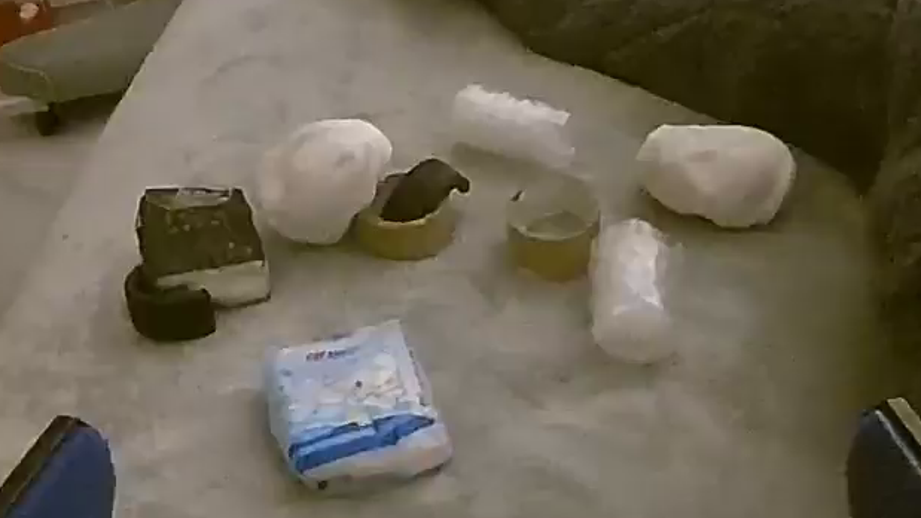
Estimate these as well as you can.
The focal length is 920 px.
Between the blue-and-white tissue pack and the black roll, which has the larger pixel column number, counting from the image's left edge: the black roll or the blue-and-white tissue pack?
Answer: The blue-and-white tissue pack
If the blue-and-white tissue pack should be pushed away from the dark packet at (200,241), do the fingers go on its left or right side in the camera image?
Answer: Left
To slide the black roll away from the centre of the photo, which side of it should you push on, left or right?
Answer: Right
